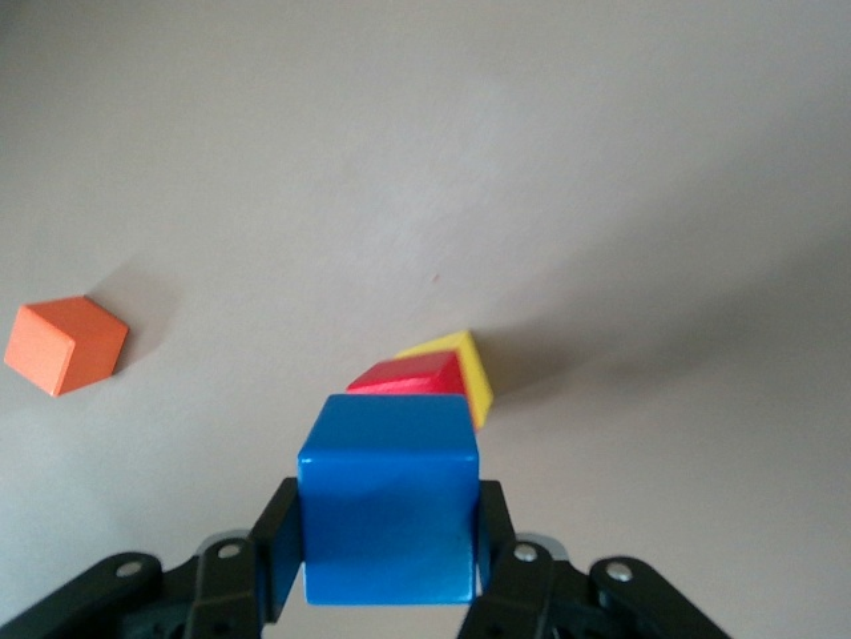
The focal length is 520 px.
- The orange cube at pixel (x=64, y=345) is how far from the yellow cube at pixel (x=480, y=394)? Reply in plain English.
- The segment joining the yellow cube at pixel (x=480, y=394) and the orange cube at pixel (x=64, y=345) has a length of 28.6 cm.
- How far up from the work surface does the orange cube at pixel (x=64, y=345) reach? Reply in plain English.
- The orange cube at pixel (x=64, y=345) rises 4.6 cm from the work surface.
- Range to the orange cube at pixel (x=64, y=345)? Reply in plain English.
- The distance between the camera and the orange cube at pixel (x=64, y=345) comes out to 35.0 cm.
